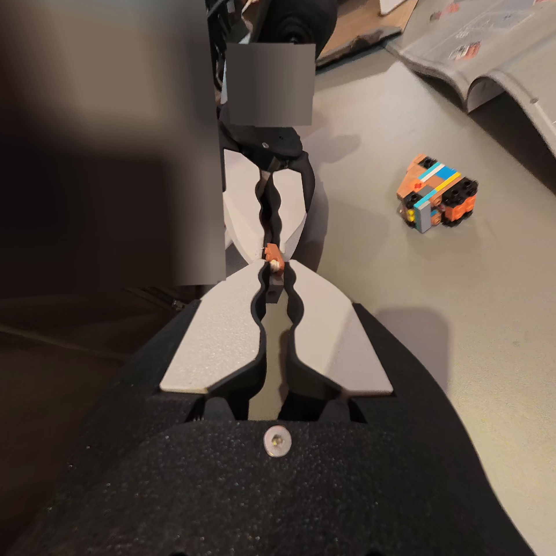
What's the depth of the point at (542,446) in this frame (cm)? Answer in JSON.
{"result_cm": 11.8}
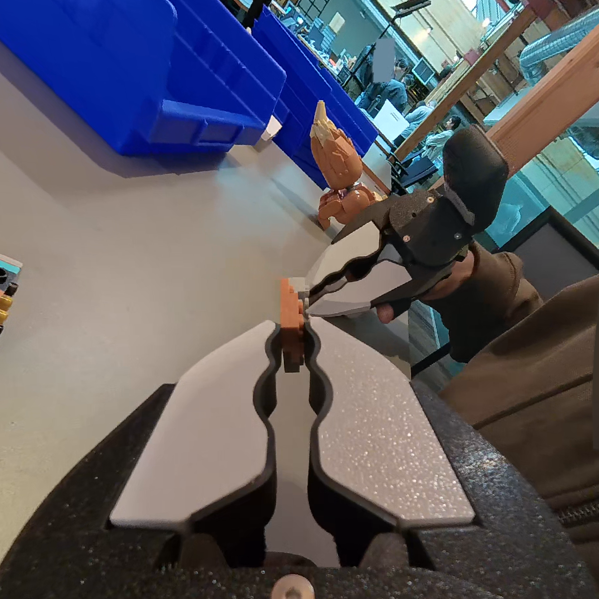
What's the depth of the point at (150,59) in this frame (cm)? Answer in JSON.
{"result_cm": 25.3}
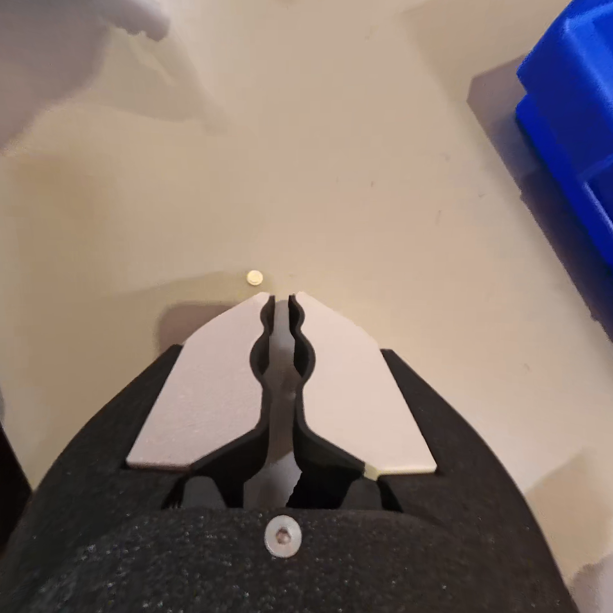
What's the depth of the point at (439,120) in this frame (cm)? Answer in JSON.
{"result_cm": 19.8}
